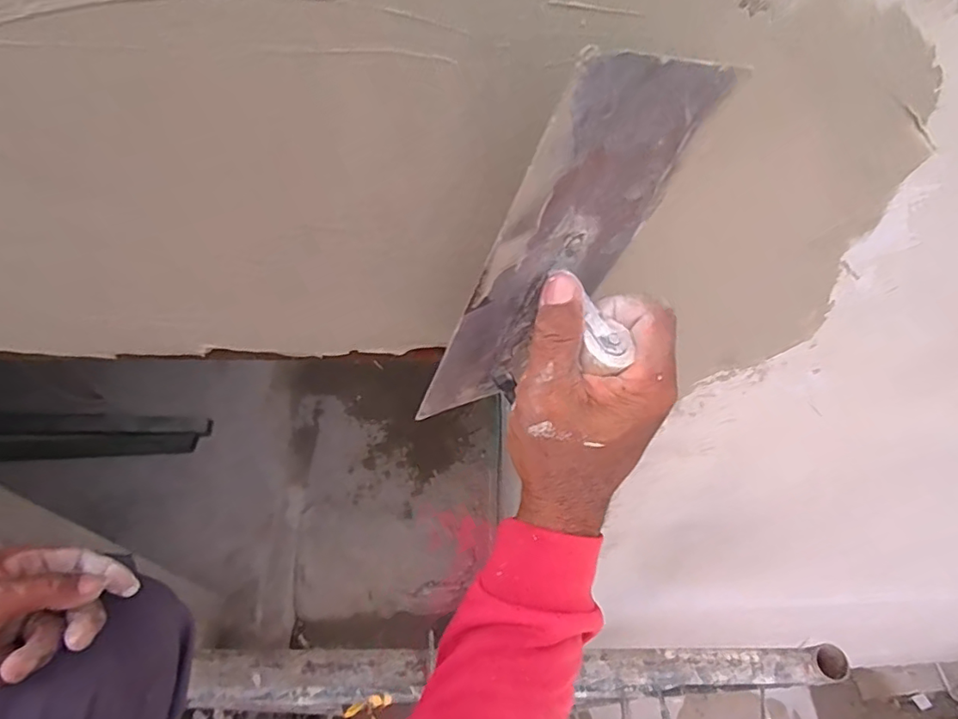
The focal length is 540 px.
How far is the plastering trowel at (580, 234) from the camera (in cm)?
28.6
